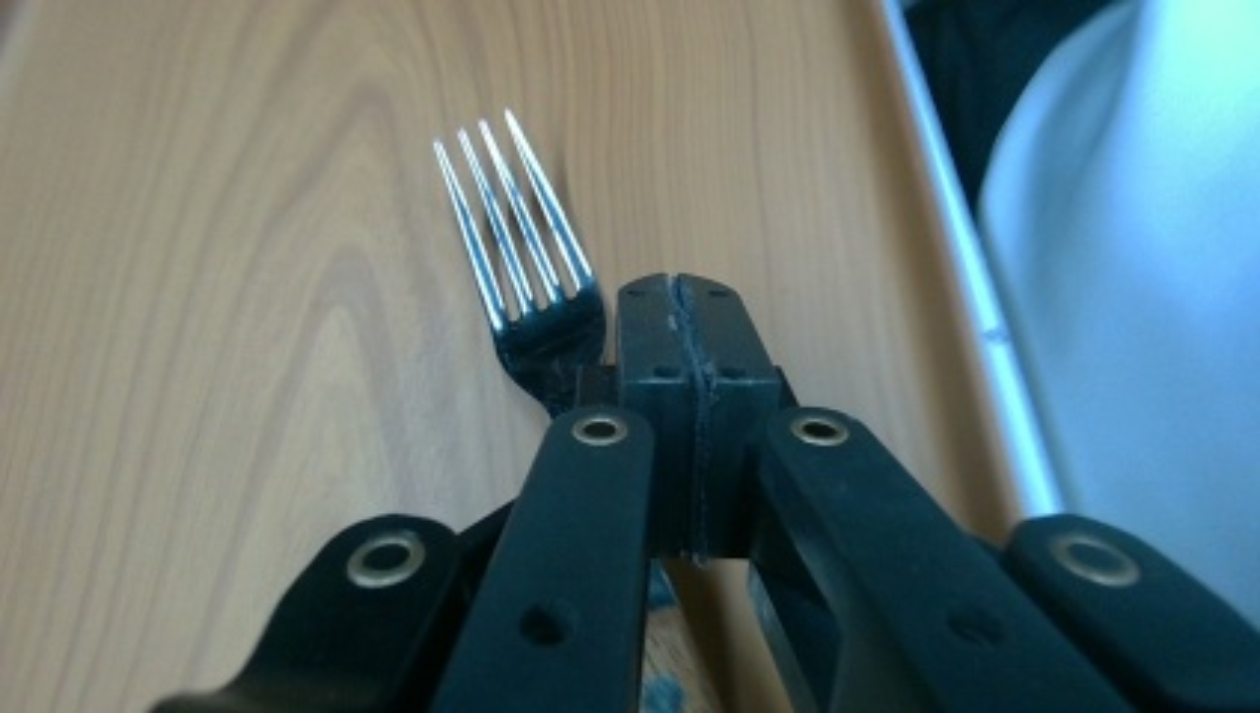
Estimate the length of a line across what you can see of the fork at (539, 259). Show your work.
Real span ~ 2.4 cm
Opposite edges: (476, 281), (580, 246)
Span in pixels = sqrt((580 - 476)**2 + (281 - 246)**2) = 110 px
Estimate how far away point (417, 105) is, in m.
0.16
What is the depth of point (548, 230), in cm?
14.4
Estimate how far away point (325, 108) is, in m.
0.17
